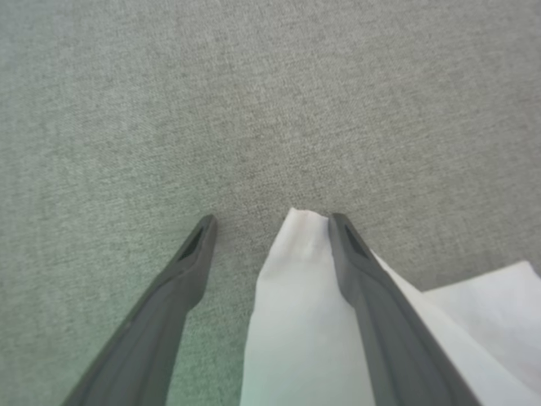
the camera and pixel 84,100 more than 0.2m apart?
No
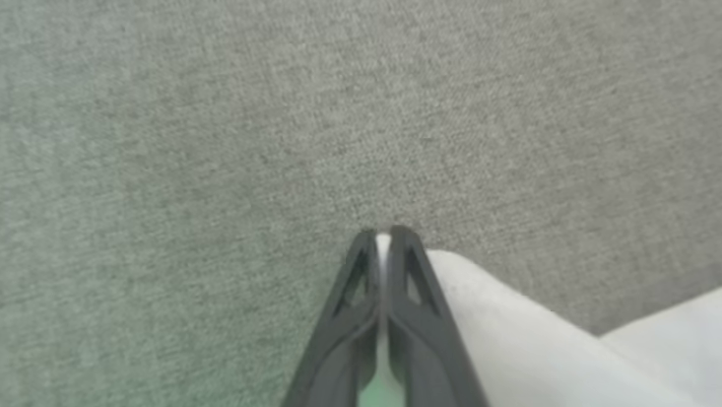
the camera and pixel 264,169 more than 0.044m apart?
Yes
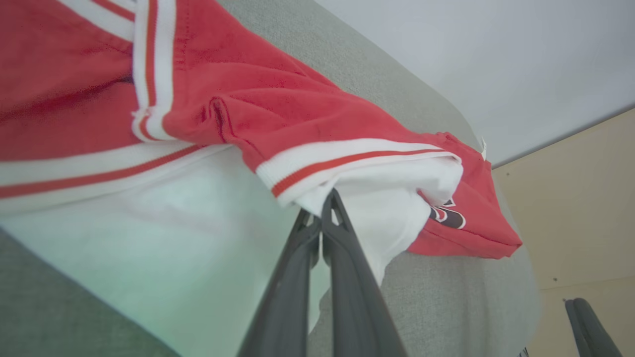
the camera and pixel 496,78 more than 0.3m apart?
Yes
